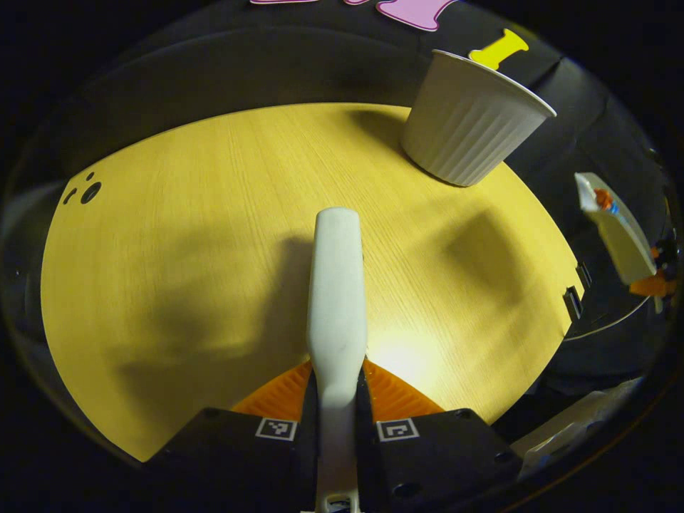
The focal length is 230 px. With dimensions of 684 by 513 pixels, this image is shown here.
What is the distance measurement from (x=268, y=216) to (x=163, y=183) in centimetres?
16.3

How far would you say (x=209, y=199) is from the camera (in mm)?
210

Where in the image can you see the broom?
(335, 285)

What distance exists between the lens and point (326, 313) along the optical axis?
4.27 inches

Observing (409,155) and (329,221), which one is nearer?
(329,221)

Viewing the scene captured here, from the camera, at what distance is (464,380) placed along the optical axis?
0.17 meters

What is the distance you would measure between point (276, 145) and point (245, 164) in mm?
56

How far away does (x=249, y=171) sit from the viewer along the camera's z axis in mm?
234

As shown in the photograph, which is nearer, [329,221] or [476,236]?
[329,221]

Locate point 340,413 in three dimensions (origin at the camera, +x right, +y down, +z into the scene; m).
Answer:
(0.000, 0.088, 0.087)

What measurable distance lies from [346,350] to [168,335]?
0.17 meters

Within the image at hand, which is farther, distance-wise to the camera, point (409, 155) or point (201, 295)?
point (409, 155)

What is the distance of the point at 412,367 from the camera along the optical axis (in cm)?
17.4

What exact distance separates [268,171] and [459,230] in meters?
0.24

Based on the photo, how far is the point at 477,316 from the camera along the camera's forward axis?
20.7cm

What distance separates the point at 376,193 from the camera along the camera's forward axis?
0.823 ft

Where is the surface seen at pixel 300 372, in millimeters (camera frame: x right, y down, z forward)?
(-24, 75, 114)

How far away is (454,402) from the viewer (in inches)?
6.38
